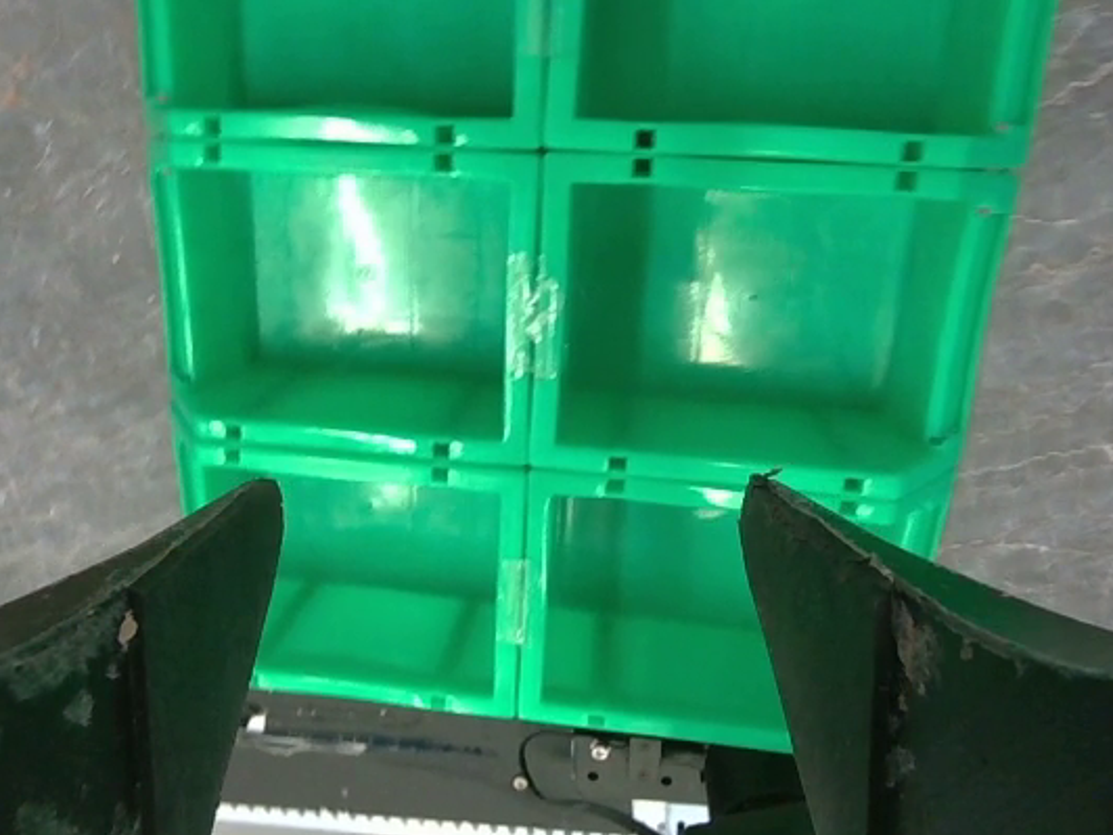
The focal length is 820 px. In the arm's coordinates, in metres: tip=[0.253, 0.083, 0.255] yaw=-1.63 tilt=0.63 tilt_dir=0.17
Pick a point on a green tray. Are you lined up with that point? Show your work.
Green tray: pixel (869, 30)
Spot straight below the gripper: (594, 302)
Gap right in the image ≈ 0.109 m
Gap up in the image ≈ 0.114 m
Image right, in the arm's axes = (cos(yaw), sin(yaw)) = (cos(-1.63), sin(-1.63)) = (-0.059, -0.998)
Image up, in the arm's axes = (-sin(yaw), cos(yaw)) = (0.998, -0.059)
Move = gap right × image right + gap up × image up = 0.109 × (-0.059, -0.998) + 0.114 × (0.998, -0.059) = (0.107, -0.116) m
Goal = tip + move = (0.253, 0.083) + (0.107, -0.116) = (0.360, -0.033) m
Distance to move = √(0.107² + (-0.116)²) = 0.158 m
Lined up (within 0.02 m)? 0.158 ≥ 0.02, so no
